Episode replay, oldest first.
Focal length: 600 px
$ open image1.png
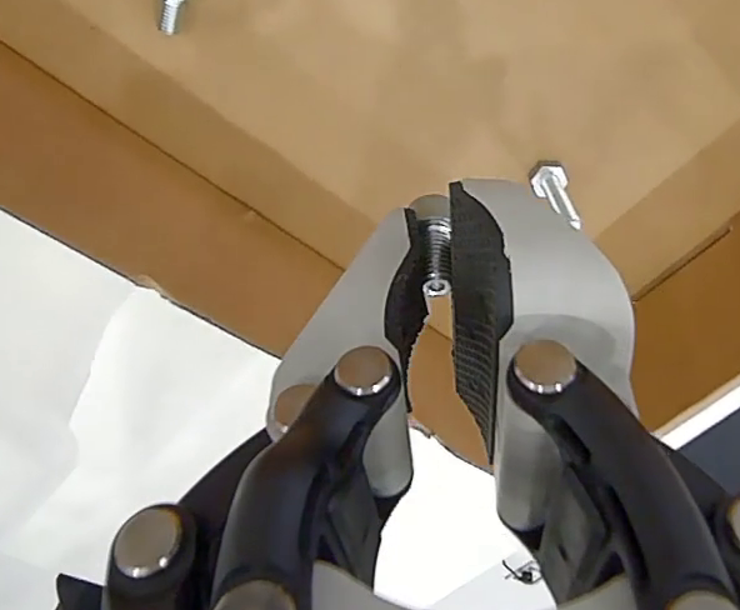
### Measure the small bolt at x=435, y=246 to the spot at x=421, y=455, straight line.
Approximately 24.2 centimetres.

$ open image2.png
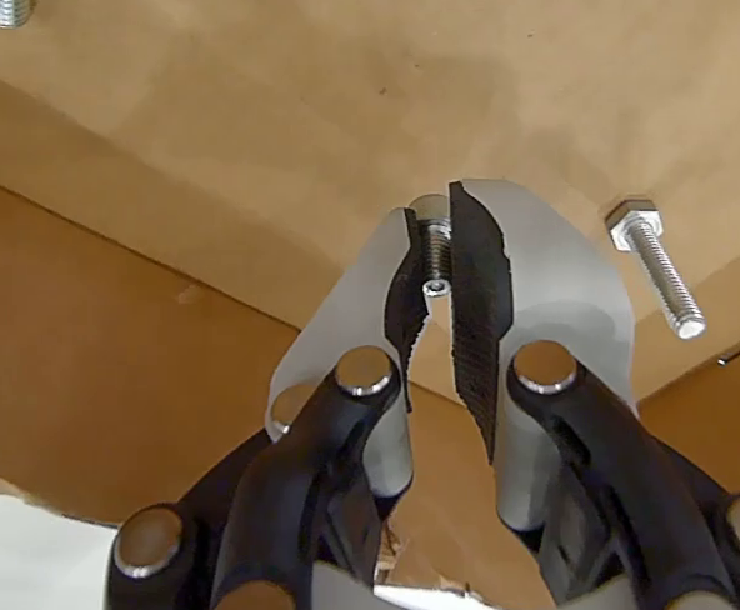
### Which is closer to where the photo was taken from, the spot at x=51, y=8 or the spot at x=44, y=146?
The spot at x=51, y=8.

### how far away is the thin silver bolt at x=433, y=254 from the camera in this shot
Close to 12.0 centimetres.

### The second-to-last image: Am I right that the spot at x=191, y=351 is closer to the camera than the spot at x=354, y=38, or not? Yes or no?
No.

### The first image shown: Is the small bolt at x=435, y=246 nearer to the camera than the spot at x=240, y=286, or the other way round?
The small bolt at x=435, y=246 is closer.

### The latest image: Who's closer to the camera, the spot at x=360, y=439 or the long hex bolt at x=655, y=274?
That would be the spot at x=360, y=439.

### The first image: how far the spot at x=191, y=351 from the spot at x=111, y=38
Best guess: 14.4 centimetres.

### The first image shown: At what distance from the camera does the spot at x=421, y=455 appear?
It's about 35.0 centimetres away.

